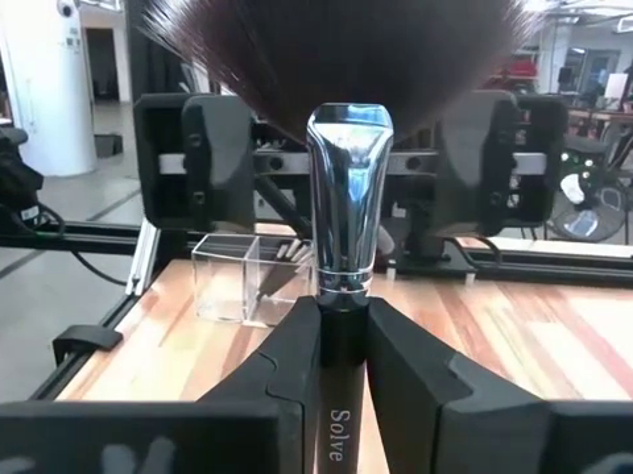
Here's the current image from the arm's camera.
Distance of the point at column 464, row 33 from the lens?
=> approximately 9.6 cm
Depth check: is the point at column 343, row 34 in front of the point at column 609, row 103 from the camera's point of view?
=> yes
is the point at column 331, row 204 closer than 5 cm to the camera
=> no
At what distance from the camera does the point at column 8, row 346 appear?
=> approximately 164.6 cm
Quick check: how far is the point at column 116, row 339 from the point at column 343, row 34?
=> approximately 39.5 cm
